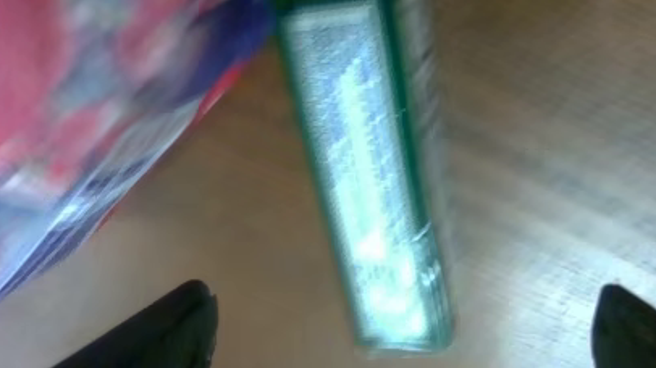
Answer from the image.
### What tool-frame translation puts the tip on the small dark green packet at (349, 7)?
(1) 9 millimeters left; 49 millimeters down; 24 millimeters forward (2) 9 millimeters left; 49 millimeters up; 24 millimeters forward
2

